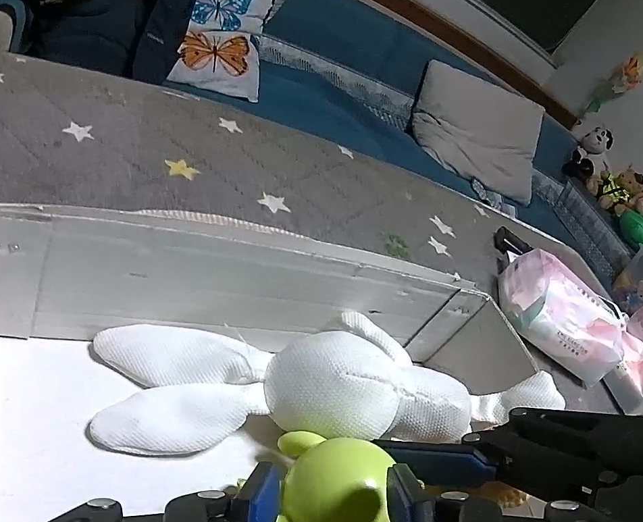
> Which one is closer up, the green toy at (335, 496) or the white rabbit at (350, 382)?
green toy
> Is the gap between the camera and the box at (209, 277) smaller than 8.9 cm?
no
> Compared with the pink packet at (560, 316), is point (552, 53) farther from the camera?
yes
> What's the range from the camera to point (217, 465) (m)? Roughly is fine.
0.20
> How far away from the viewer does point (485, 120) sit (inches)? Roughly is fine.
75
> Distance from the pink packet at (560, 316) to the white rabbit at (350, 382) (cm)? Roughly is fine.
29
